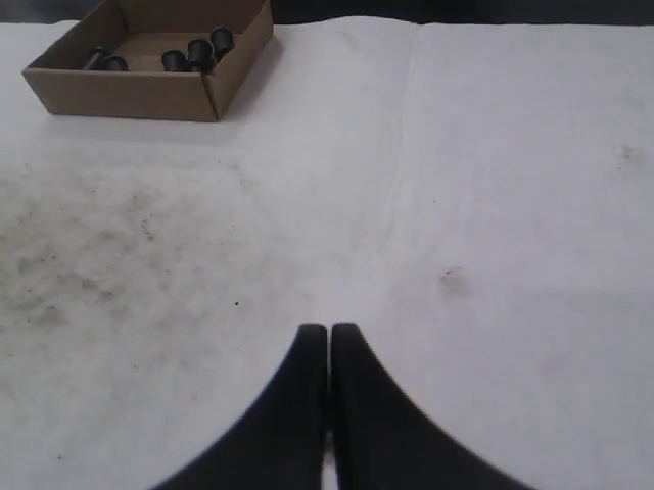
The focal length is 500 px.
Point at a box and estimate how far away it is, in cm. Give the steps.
Location: (132, 91)
Opposite edges: (33, 61), (254, 61)
Size in pixels = 254 - 33 = 221 px
Real size ~ 17.2 cm
Depth = focal length * real size / size in pixels = 500 * 17.2 / 221 = 38.9 cm
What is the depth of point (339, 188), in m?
0.310
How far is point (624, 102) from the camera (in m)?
0.338
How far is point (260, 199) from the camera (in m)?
0.310
